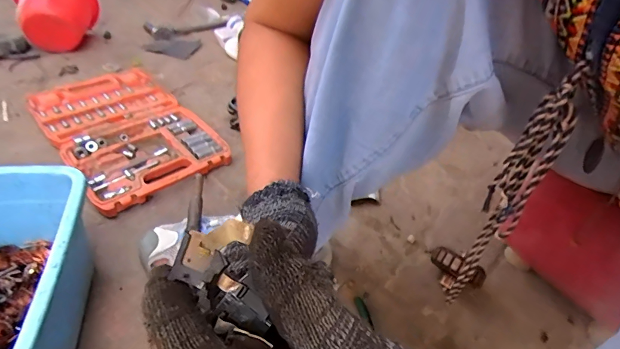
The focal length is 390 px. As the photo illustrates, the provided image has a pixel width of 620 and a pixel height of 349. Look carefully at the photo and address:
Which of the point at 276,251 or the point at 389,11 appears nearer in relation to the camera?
the point at 276,251

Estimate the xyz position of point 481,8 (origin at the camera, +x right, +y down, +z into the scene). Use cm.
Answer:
(9.8, -9.5, 22.3)

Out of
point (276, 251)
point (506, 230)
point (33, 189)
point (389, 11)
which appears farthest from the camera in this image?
point (33, 189)

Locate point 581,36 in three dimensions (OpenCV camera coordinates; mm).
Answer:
(147, -74, 210)

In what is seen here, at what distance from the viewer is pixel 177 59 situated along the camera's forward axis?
1.008 metres

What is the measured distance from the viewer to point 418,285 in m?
0.581

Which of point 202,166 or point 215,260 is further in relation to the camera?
point 202,166

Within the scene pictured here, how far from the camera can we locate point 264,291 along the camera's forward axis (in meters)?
0.149

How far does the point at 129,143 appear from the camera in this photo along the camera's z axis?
2.365 ft

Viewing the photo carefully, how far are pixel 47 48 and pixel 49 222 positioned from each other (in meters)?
0.723

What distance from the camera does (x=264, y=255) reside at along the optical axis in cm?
15.1

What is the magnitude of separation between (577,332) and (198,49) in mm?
1030

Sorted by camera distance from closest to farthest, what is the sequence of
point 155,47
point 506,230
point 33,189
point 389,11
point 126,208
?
1. point 389,11
2. point 506,230
3. point 33,189
4. point 126,208
5. point 155,47

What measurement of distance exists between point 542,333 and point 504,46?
1.545ft

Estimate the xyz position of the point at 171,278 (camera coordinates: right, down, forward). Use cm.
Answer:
(-5.8, 4.3, 16.3)

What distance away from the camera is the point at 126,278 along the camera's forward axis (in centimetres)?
53.7

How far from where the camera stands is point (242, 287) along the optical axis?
16.2 centimetres

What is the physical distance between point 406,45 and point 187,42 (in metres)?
0.974

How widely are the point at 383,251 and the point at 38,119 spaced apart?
68.0cm

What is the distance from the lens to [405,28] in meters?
0.243

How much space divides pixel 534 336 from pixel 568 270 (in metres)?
0.111

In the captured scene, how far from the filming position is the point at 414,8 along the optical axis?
23.5 cm

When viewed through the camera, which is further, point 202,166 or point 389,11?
point 202,166
